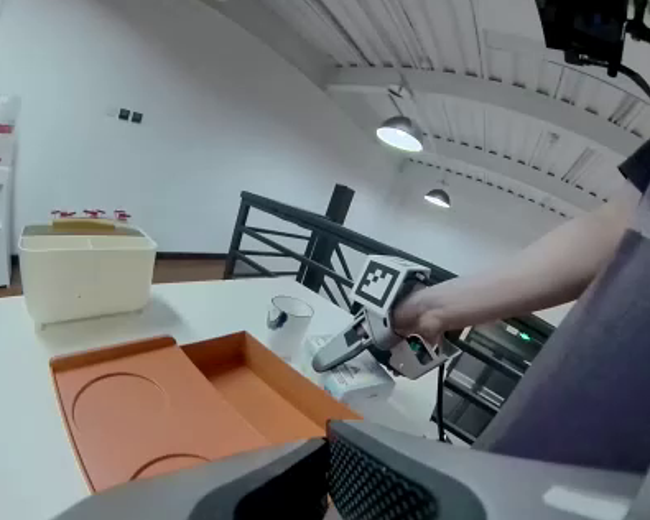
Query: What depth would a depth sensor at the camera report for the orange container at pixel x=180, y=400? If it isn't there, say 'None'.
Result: 7.2 in
